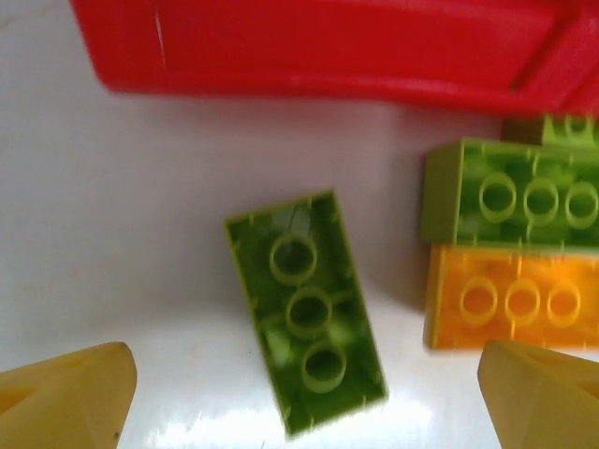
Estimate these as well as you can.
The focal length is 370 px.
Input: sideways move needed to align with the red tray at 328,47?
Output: right by 0.5 centimetres
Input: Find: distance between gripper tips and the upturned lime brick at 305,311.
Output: 1.6 centimetres
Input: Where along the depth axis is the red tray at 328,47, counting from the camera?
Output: 8.4 centimetres
